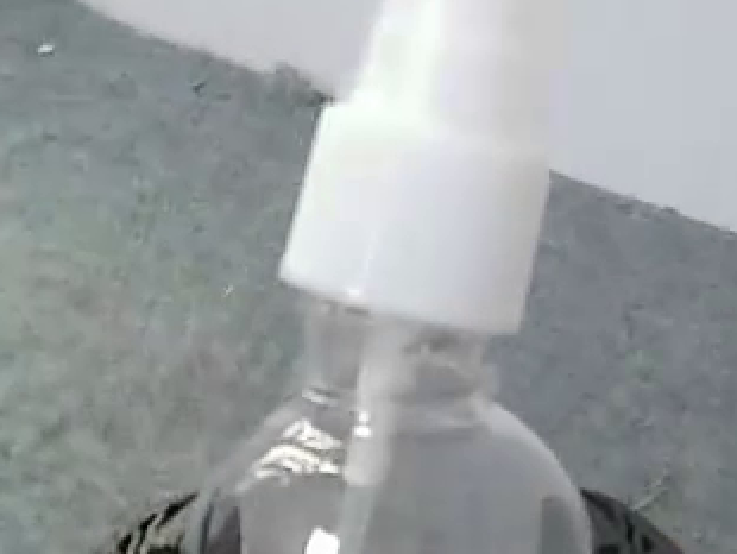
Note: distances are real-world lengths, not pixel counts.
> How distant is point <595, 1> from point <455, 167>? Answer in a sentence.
The Euclidean distance from point <455, 167> to point <595, 1> measures 18.9 inches.
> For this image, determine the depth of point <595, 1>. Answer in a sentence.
The distance from the camera to point <595, 1> comes out to 21.7 inches.
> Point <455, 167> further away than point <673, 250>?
No.
